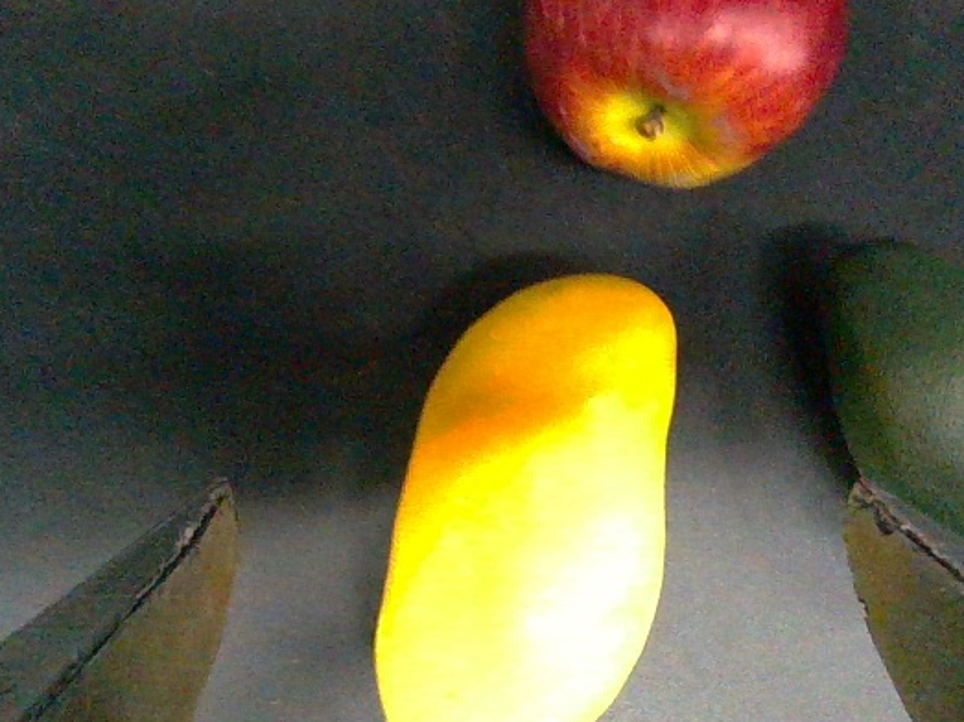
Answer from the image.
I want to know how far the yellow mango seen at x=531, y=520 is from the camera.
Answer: Looks like 13.8 cm.
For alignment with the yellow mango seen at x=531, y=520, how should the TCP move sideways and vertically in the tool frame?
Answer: You'd go 0.4 cm right and 2.9 cm down.
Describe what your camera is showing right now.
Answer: A yellow mango-like fruit lies on a dark surface between my two gripper fingers, with a red apple beyond it and part of a dark green object at the right.
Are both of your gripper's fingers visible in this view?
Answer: Yes, both of my gripper's fingers are partly visible.
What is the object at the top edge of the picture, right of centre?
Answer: It is a red apple with a yellow patch around its stem.
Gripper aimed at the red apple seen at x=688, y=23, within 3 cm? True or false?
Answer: false
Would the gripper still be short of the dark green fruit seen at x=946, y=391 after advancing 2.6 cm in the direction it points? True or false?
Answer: true
